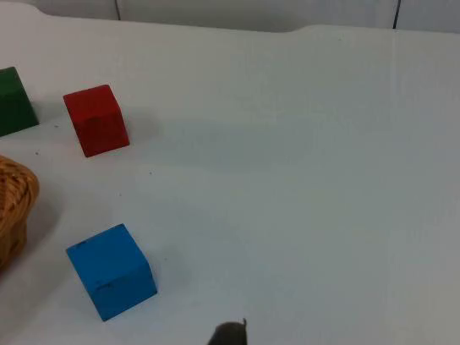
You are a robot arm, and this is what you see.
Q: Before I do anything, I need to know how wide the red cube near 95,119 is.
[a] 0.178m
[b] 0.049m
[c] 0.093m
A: [b] 0.049m
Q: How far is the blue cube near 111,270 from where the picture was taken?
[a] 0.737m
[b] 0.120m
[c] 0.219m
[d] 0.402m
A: [d] 0.402m
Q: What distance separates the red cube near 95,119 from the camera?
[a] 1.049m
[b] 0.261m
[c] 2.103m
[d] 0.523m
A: [d] 0.523m
